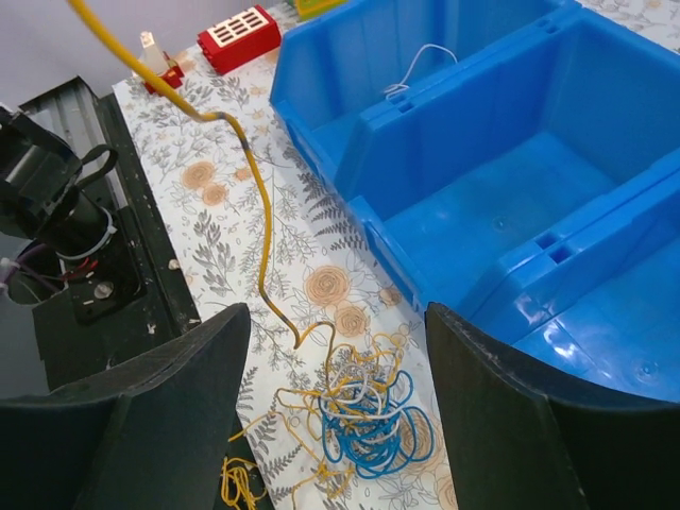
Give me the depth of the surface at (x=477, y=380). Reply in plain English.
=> I'd say 0.092 meters.
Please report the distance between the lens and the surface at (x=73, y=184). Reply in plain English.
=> Roughly 0.393 meters from the viewpoint.
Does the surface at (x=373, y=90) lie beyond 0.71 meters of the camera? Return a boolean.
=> False
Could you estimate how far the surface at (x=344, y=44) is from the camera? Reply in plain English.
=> Around 0.409 meters.
